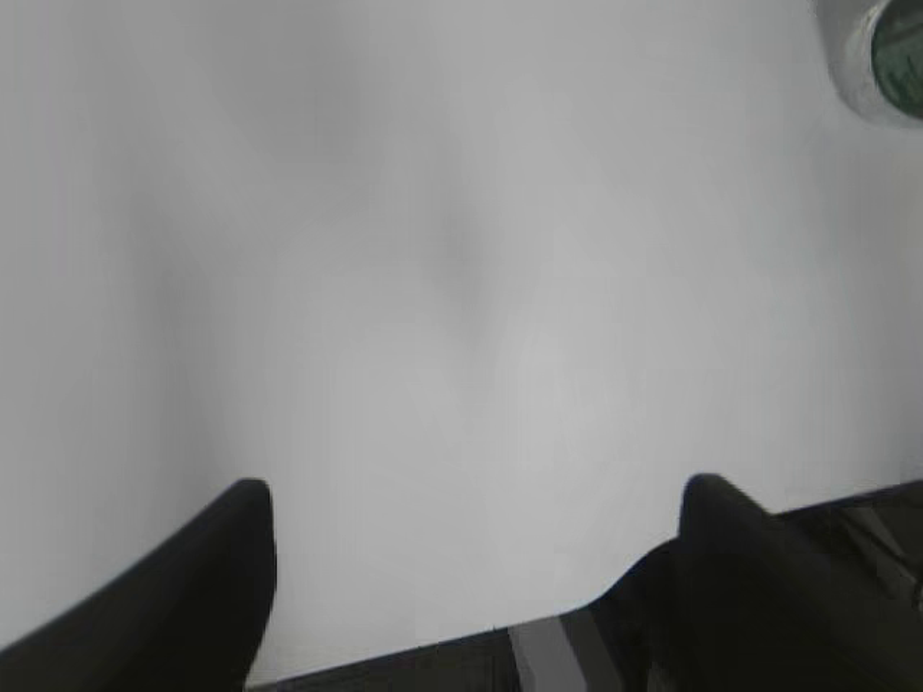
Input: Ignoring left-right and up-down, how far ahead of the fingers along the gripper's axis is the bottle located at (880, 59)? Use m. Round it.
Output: 0.22 m
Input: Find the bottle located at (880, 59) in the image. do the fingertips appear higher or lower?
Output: lower
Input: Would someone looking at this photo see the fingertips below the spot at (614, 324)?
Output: yes
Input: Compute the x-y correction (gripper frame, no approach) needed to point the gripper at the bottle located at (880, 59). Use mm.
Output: 172 mm right / 71 mm up
